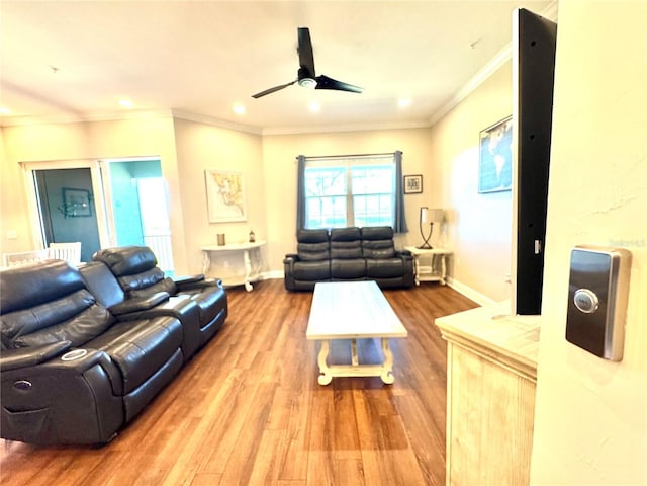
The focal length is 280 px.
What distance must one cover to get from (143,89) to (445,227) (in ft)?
15.4

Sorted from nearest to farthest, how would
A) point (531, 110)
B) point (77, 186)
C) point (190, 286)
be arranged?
1. point (531, 110)
2. point (190, 286)
3. point (77, 186)

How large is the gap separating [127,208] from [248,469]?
5.35 meters

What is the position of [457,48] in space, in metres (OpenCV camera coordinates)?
(1.31, -1.90, 2.71)

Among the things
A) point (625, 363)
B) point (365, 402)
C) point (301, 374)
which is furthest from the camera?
point (301, 374)

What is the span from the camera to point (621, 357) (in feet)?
1.24

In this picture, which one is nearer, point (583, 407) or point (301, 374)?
point (583, 407)

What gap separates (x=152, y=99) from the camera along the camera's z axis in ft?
12.1

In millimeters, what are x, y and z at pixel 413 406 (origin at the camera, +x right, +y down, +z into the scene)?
(580, 1046, 1776)

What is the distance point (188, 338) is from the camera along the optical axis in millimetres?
2309

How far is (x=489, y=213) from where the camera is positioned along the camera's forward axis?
128 inches

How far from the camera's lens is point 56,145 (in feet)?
13.7

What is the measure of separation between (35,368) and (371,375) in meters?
1.97

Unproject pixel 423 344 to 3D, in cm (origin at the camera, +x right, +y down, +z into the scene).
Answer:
(93, 94, 258)

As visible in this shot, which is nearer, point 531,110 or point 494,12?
point 531,110

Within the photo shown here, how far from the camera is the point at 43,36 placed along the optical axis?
7.70 ft

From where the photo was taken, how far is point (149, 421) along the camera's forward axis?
5.68 ft

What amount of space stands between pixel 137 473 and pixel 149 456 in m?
0.09

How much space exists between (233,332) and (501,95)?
149 inches

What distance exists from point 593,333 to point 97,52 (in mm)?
3824

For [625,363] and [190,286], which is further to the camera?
[190,286]

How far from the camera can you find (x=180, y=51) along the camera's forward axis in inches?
103

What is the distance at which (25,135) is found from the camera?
4.15 metres
